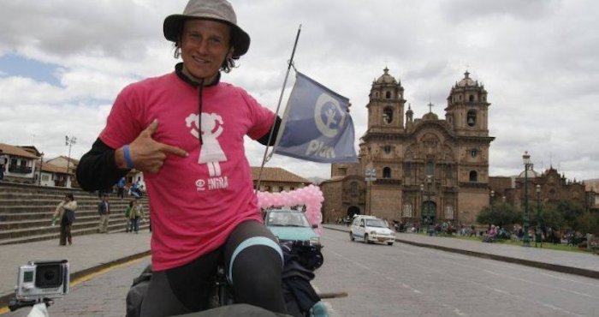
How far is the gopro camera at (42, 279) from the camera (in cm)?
226.4
